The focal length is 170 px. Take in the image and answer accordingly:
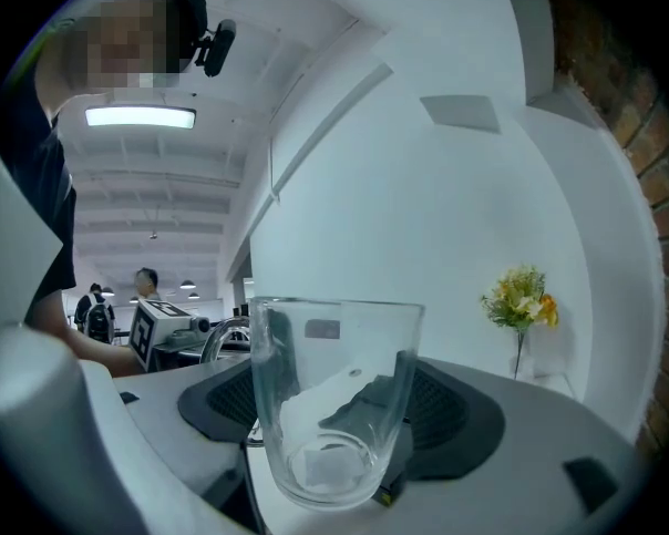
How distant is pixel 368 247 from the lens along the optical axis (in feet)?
2.203

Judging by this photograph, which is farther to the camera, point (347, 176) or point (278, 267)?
point (278, 267)

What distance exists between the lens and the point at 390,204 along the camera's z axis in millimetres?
589

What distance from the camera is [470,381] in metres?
0.049

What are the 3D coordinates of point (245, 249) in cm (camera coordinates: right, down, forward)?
(-132.6, -26.6, 231.2)

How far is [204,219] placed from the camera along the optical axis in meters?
3.063

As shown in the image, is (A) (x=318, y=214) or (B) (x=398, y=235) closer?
(B) (x=398, y=235)

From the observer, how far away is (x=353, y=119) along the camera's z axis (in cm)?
69.3

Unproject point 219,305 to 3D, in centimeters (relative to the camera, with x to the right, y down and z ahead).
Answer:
(-402.7, 131.3, 513.4)

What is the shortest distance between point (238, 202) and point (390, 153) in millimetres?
2510

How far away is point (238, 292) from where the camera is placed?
445.0 cm

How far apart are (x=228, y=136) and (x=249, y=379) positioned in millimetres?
2675

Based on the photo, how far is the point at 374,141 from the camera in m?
0.617

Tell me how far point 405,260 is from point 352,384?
548 mm

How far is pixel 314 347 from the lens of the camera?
2.49 inches

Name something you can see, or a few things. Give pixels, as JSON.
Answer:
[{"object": "clear glass cup", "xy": [332, 395]}]

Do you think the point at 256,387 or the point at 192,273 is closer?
the point at 256,387

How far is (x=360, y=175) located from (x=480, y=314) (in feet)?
2.268
